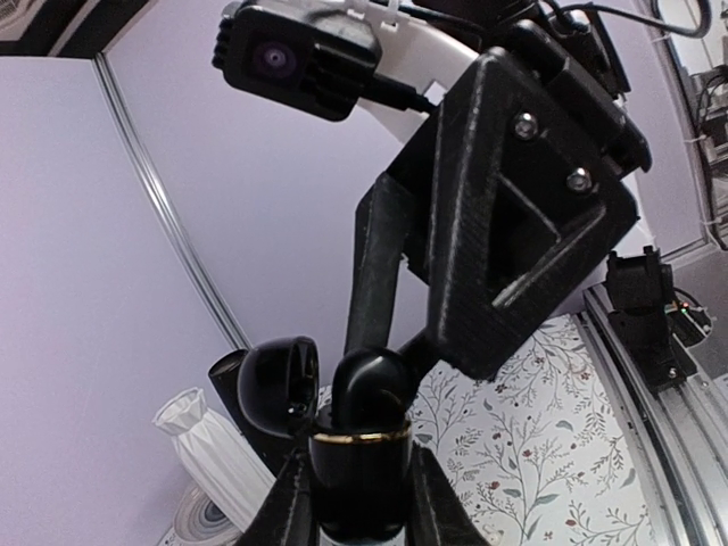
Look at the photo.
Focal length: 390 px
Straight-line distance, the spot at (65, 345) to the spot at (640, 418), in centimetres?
82.3
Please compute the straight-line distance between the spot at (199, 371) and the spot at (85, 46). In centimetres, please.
218.0
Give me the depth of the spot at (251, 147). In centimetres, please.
70.3
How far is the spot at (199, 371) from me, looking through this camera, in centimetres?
75.0
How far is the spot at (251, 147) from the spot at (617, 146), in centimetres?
69.7
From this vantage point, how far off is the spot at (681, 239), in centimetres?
55.7
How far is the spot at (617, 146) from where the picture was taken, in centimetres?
10.0
